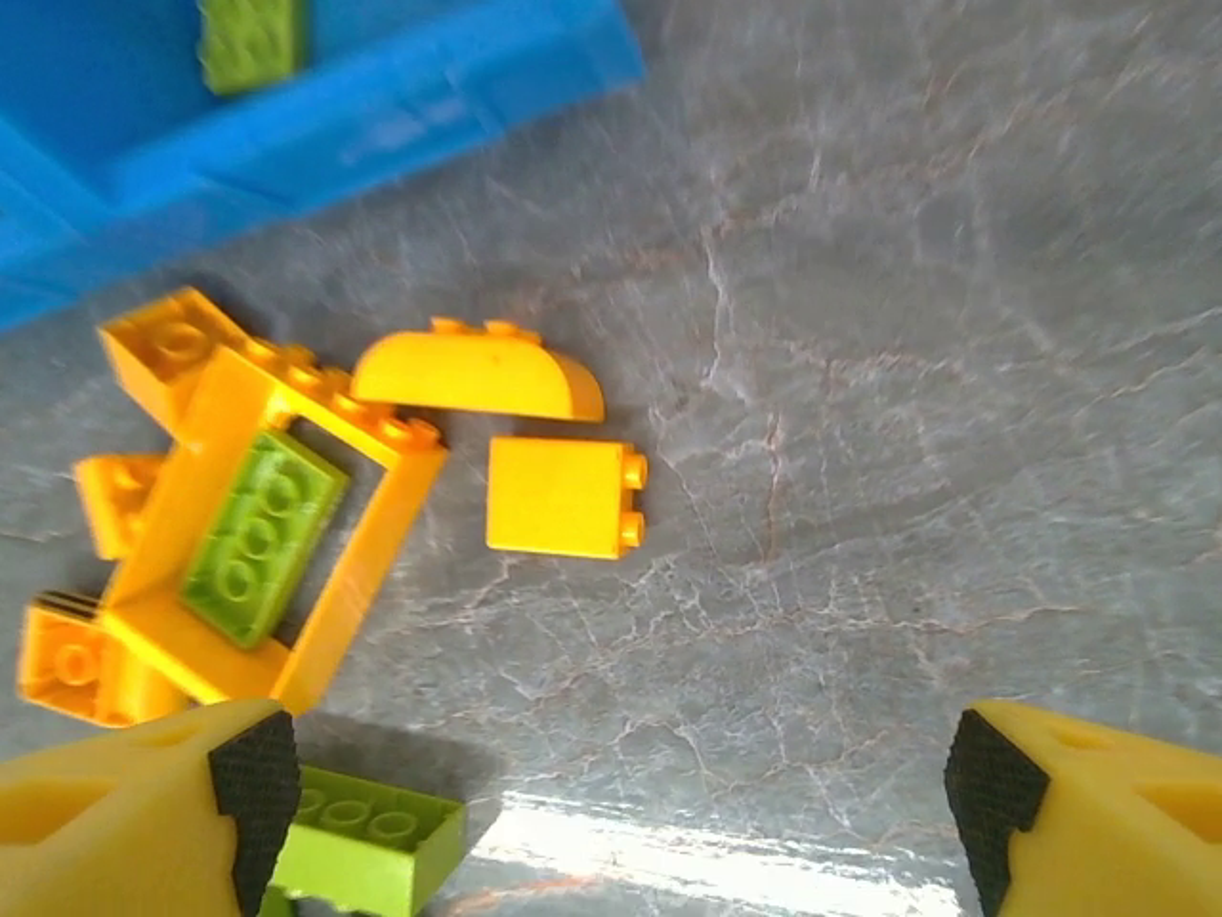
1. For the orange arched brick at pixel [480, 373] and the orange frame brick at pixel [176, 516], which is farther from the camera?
Probably the orange frame brick.
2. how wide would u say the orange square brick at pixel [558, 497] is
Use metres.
Around 0.041 metres, I'd say.
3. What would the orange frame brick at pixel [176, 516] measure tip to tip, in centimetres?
About 10.4 centimetres, I think.
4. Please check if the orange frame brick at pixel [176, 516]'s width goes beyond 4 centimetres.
Yes.
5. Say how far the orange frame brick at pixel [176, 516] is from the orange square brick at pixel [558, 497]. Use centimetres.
I get 12.1 centimetres.
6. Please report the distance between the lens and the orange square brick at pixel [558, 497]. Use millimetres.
It's about 206 millimetres away.
